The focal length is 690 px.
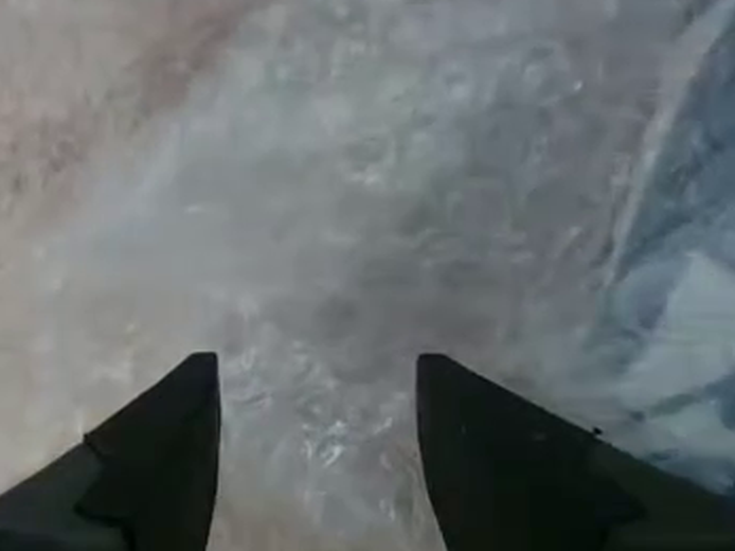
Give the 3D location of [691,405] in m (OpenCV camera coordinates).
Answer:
(0.062, 0.025, 0.144)

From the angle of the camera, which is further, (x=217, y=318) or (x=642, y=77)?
(x=642, y=77)

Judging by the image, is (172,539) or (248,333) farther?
(248,333)

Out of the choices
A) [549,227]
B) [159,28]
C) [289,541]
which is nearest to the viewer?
[289,541]

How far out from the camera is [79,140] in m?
0.173

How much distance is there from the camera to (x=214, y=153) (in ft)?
0.563

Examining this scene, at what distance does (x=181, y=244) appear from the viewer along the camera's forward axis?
0.159 metres

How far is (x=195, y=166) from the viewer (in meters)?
0.170

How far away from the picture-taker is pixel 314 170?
16.9cm

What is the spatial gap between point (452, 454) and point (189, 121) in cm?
12.0

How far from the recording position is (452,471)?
9.3 centimetres

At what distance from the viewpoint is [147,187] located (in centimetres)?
16.7

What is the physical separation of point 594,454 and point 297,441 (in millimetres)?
73

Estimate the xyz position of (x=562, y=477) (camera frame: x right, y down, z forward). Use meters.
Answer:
(0.019, 0.020, 0.070)

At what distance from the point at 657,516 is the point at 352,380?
0.084 m

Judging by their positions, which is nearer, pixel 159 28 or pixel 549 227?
pixel 549 227

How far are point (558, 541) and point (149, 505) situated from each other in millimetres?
39

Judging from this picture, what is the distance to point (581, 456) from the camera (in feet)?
0.247

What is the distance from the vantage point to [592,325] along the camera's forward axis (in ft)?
0.494

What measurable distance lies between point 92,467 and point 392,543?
3.07 inches

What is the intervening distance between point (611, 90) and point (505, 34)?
0.102 feet

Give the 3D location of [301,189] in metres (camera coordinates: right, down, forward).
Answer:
(-0.017, -0.021, 0.166)

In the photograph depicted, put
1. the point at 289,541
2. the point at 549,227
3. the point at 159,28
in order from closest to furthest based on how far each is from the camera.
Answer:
the point at 289,541 < the point at 549,227 < the point at 159,28
